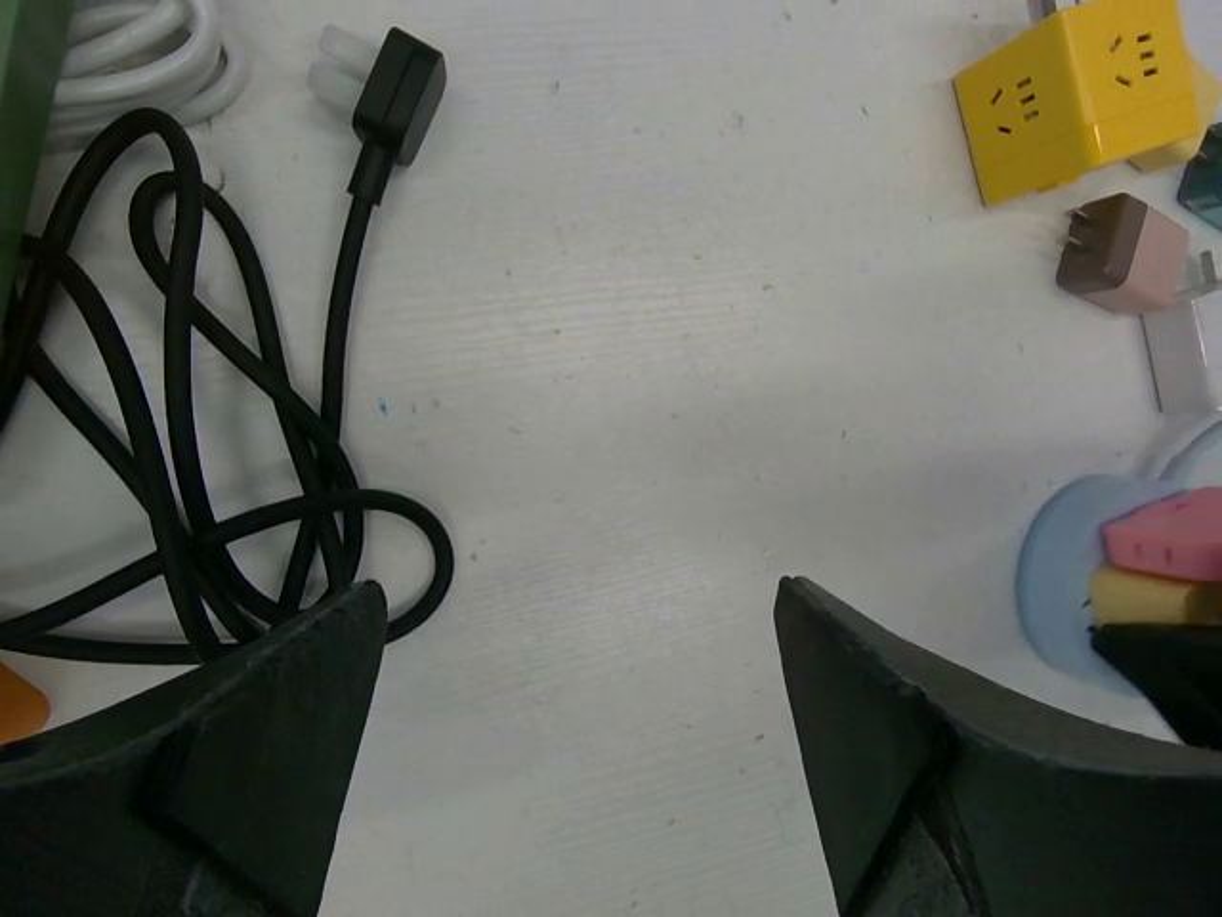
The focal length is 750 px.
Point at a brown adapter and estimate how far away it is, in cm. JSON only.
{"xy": [1129, 249], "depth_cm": 32.4}
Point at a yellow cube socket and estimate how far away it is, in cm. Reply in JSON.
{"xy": [1072, 94], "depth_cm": 27.6}
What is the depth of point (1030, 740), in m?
0.071
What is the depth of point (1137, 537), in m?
0.311
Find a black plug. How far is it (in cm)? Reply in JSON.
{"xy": [398, 86], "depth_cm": 23.0}
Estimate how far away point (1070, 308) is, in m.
0.349
